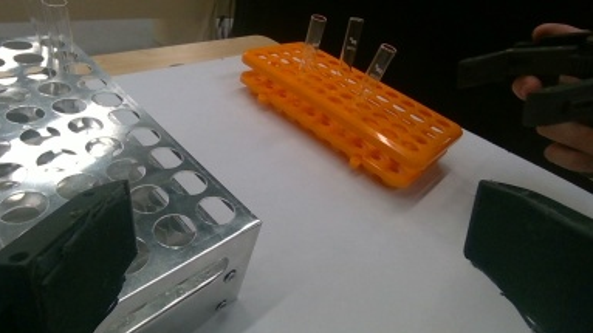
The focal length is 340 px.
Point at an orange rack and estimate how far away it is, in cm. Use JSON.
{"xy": [390, 135], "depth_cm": 32.2}
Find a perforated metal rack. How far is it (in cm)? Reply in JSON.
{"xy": [47, 133], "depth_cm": 18.0}
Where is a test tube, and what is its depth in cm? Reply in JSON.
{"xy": [318, 19], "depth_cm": 32.2}
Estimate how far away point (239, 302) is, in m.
0.210
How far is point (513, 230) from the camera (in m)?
0.078
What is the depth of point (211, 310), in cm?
19.2
